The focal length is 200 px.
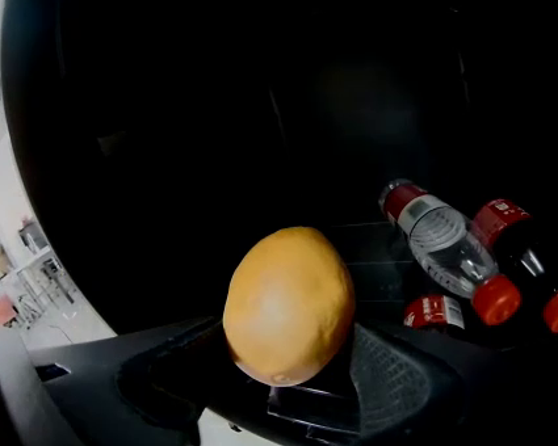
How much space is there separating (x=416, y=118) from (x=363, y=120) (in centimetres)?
7.9

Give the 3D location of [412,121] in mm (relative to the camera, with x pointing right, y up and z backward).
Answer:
(191, 146, -234)

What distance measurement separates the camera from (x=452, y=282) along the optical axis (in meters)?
0.145

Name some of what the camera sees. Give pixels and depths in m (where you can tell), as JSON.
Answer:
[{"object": "bottles", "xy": [450, 244], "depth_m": 0.161}, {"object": "fridge", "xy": [254, 66]}, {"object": "lemon", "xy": [289, 304]}]

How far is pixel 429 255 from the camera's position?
0.173m

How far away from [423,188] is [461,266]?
165mm

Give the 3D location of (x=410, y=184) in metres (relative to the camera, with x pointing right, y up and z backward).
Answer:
(0.181, 0.054, -0.243)

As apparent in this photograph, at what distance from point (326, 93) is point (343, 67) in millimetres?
46

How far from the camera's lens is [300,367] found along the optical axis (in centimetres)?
7.3

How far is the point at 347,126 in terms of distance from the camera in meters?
0.274

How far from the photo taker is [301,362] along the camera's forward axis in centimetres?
7.3

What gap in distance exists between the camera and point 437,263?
164 millimetres

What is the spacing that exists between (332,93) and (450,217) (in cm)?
22.9

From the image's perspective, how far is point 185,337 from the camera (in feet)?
0.223

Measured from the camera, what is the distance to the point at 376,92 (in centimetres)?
23.5
